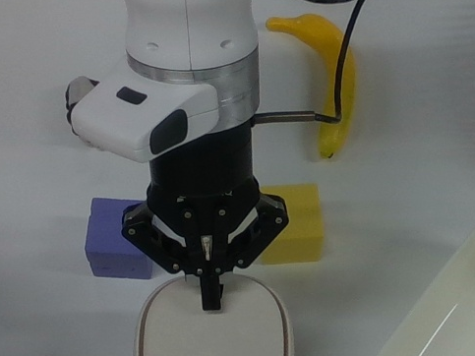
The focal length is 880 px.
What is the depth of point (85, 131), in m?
0.55
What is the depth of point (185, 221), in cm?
64.1
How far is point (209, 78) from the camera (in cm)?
54.9
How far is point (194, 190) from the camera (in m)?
0.60
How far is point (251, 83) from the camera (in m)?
0.58
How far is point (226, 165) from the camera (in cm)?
60.0
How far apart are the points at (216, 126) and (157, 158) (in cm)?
5.6
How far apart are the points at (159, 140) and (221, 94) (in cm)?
5.1
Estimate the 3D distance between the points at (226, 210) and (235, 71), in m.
0.12
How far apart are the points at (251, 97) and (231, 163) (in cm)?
4.8
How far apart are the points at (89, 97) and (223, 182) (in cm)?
10.9
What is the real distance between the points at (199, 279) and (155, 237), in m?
0.05
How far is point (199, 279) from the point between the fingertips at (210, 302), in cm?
3.3
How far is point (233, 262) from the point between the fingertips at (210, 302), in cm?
5.5
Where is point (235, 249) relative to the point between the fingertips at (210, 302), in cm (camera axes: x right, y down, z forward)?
2.1, -4.4, -3.1
